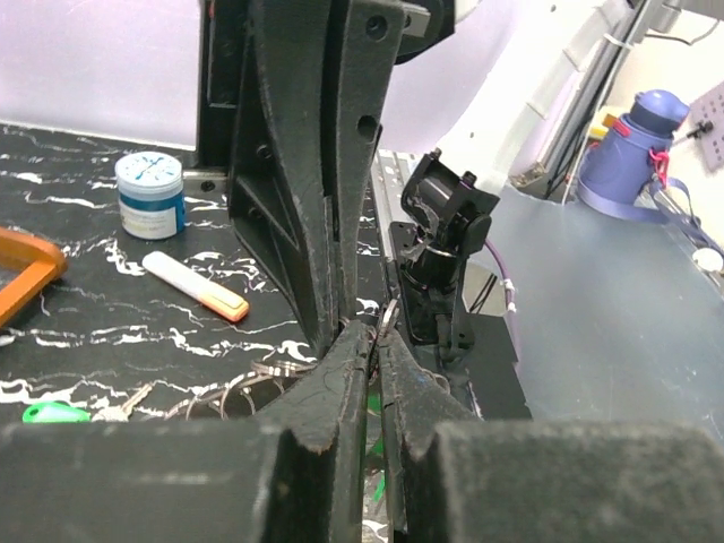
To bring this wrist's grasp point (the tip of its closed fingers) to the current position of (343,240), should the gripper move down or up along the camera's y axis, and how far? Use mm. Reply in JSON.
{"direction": "up", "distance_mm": 30}

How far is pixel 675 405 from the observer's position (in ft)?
1.656

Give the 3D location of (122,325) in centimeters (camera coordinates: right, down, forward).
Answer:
(-21.2, 4.8, 44.1)

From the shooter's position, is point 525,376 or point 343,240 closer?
point 343,240

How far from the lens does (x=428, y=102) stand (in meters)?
0.729

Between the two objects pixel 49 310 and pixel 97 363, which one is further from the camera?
pixel 49 310

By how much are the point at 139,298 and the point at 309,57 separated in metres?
0.377

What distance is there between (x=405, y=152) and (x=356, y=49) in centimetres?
63.6

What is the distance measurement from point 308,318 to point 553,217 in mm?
663

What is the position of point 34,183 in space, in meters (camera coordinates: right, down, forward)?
(-0.369, -0.099, 0.562)

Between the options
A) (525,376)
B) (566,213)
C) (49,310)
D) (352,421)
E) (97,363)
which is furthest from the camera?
(566,213)

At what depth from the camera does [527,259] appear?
64.9cm

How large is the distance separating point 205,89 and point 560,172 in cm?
72.2

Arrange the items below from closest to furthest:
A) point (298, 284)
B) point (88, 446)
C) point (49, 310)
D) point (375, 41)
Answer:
1. point (88, 446)
2. point (375, 41)
3. point (298, 284)
4. point (49, 310)

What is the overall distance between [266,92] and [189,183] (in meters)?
0.068

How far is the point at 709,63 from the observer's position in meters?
2.368

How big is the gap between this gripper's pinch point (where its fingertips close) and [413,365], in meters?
0.044

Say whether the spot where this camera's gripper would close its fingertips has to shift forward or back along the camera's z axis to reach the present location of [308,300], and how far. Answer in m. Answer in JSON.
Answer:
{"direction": "forward", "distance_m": 0.025}

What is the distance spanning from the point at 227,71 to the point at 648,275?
69.3cm

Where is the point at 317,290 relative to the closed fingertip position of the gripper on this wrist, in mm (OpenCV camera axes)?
(-19, -13, 18)

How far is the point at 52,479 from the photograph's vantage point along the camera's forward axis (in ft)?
0.104

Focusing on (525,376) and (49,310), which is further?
(525,376)

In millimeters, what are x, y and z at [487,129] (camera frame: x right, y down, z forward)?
(113, -128, 437)

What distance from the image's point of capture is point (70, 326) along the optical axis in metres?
0.429

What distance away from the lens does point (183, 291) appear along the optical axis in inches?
18.94

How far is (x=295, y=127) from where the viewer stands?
0.162m

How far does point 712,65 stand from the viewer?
2.358 meters
